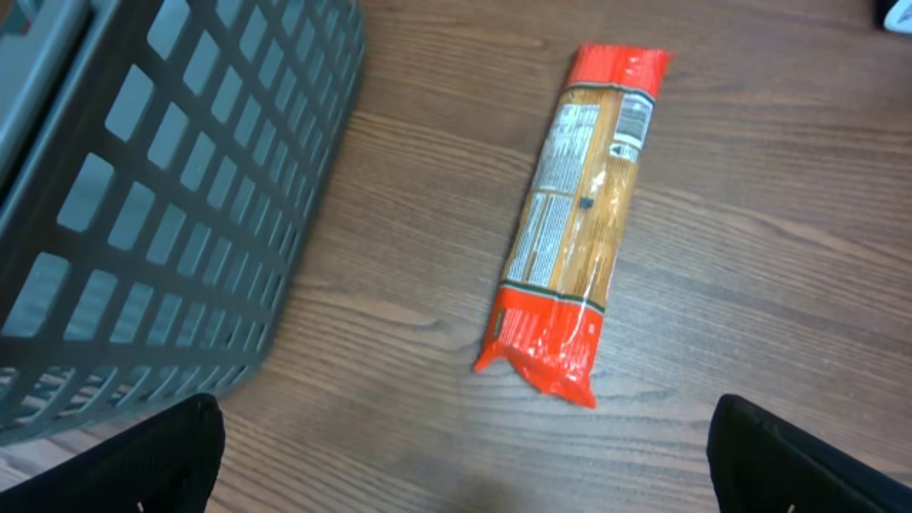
Operator: For alignment with the long orange-red package at pixel <543, 332>, what lateral step should the arm take? Report lengths in centimeters. Return JSON. Count left as positive.
Robot: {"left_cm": -6.0}
Operator: Tell me how much farther the gripper must advance to line up with the long orange-red package at pixel <543, 332>. Report lengths in centimeters. Return JSON.
Robot: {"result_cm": 19.8}
